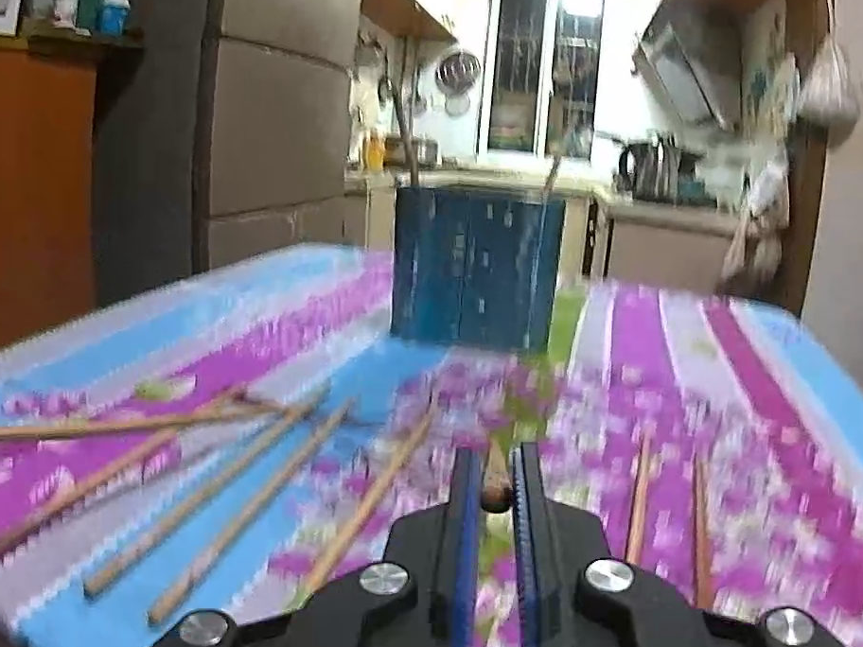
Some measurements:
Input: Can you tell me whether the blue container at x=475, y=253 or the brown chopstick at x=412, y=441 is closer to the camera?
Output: the brown chopstick
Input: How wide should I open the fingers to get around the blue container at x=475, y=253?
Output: ~14.5 cm
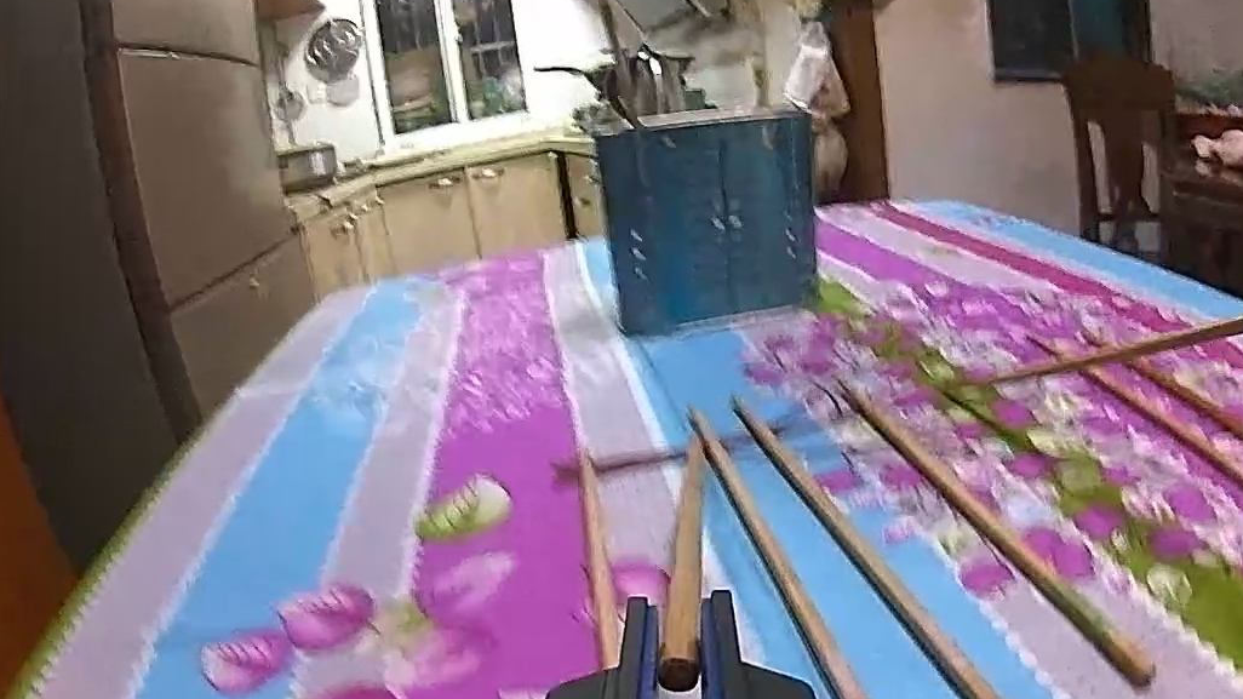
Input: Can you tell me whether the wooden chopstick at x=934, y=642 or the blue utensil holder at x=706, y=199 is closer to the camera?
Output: the wooden chopstick
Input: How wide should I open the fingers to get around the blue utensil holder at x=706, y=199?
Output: ~14.0 cm
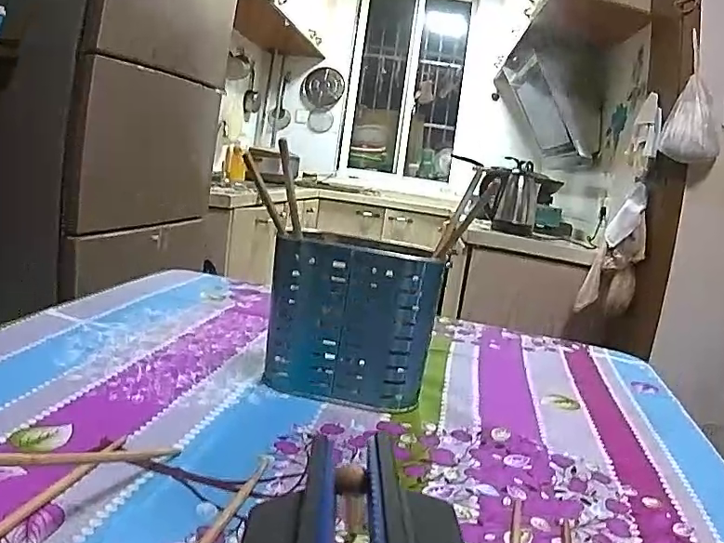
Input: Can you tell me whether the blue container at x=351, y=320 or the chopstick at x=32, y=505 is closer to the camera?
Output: the chopstick
